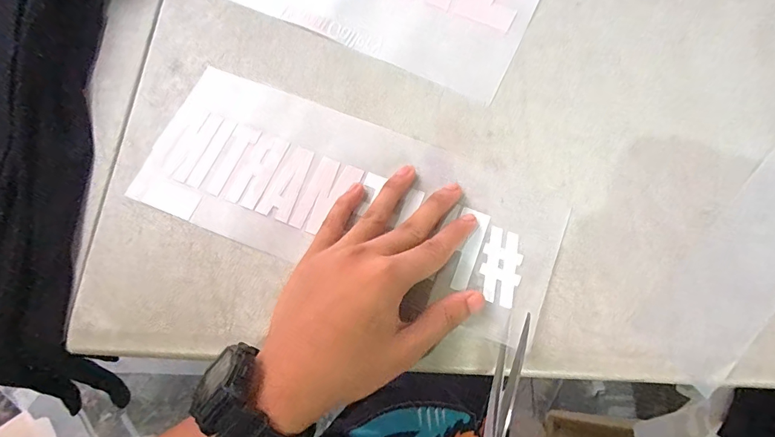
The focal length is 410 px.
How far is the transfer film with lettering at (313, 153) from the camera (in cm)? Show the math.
Endpoints: (166, 124), (549, 280)
Actual size: about 30.3 cm
Apparent size = sqrt((549 - 166)^2 + (280 - 124)^2) = 414 px
Depth = focal length * actual size / apparent size = 410 * 30.3 / 414 = 30.0 cm
